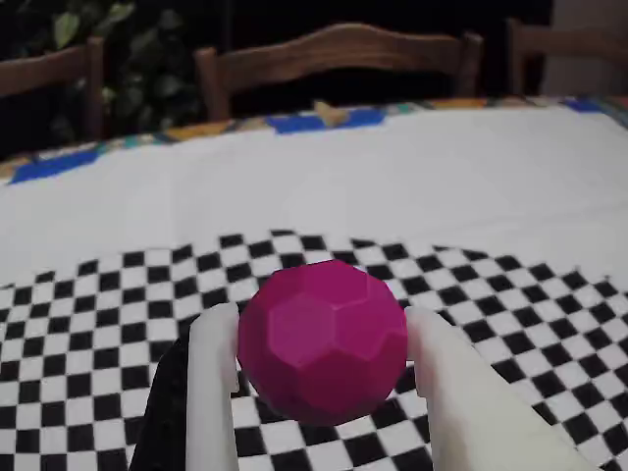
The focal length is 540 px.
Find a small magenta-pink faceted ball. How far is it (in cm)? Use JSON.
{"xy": [324, 333], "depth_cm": 10.4}
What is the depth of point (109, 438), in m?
0.251
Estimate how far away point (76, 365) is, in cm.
29.3
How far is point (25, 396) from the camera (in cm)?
26.4
